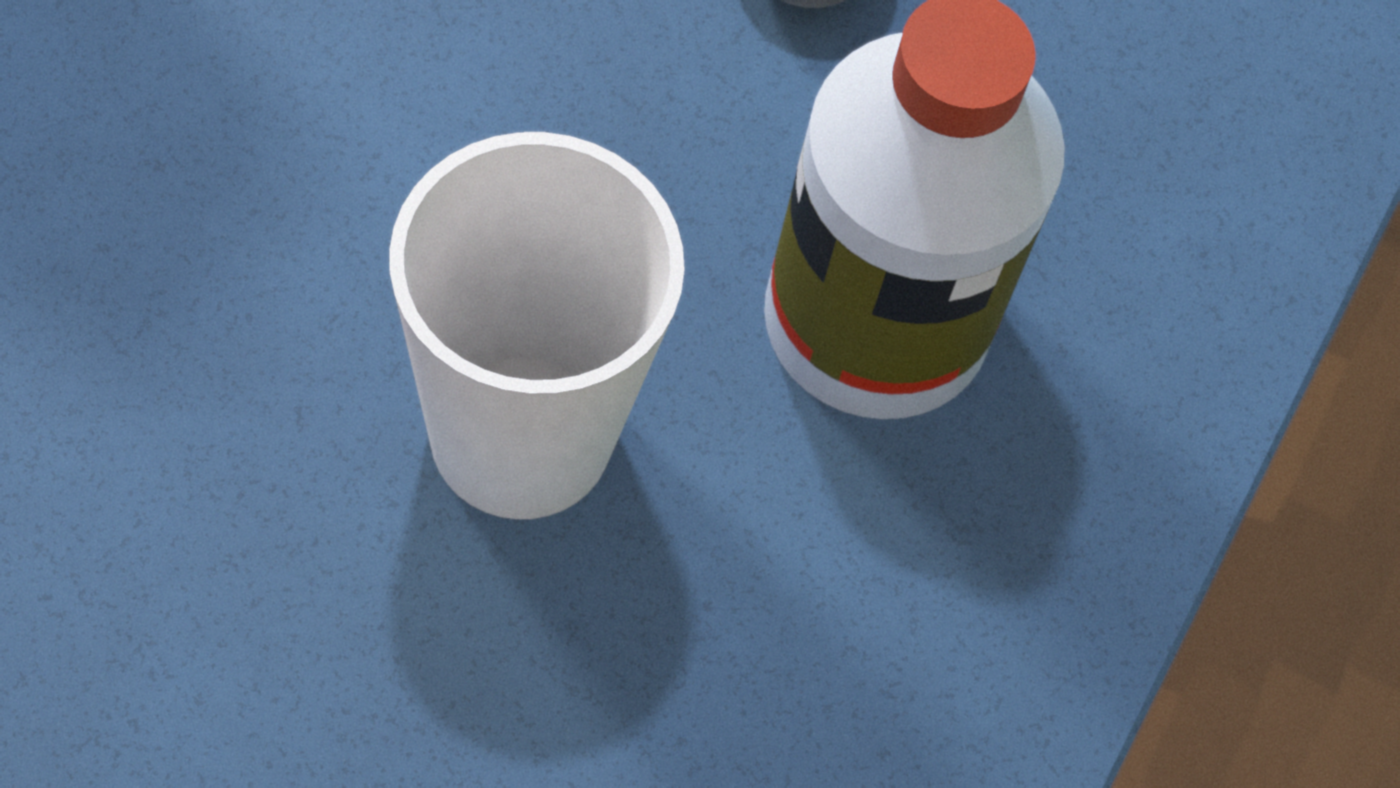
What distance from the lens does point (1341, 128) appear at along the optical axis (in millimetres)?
780

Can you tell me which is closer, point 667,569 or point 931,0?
point 931,0

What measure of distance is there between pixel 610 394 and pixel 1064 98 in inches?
7.96

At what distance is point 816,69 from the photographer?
772mm

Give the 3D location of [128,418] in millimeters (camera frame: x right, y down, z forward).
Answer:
(-143, 6, 709)

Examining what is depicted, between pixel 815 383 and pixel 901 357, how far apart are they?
0.114ft

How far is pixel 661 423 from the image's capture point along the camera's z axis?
28.44 inches

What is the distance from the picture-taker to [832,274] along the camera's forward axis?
0.675 m

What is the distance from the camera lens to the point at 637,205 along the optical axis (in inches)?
25.43

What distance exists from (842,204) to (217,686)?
0.190 m

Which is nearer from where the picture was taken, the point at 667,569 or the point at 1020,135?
the point at 1020,135

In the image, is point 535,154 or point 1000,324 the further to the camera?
point 1000,324

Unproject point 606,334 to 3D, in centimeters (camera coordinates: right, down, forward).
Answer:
(-2.3, -1.5, 69.3)

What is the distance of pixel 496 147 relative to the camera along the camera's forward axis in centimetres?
64.2

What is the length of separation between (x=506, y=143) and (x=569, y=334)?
0.078 meters

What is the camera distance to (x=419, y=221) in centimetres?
63.9

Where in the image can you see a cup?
(532, 305)

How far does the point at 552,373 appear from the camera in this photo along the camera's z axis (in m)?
0.721
